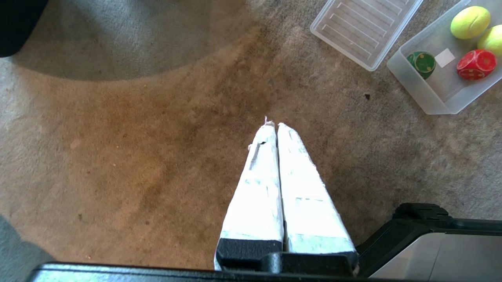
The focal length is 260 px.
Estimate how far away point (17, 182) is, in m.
0.60
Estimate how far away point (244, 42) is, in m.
0.61
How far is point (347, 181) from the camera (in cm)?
58.6
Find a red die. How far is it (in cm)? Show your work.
Location: (476, 65)
Edges: (473, 50), (480, 79)
Apparent size = sqrt((480 - 473)**2 + (79 - 50)**2) = 30 px
Real size ~ 6.4 cm
Depth = focal length * real size / apparent size = 260 * 6.4 / 30 = 55.5 cm
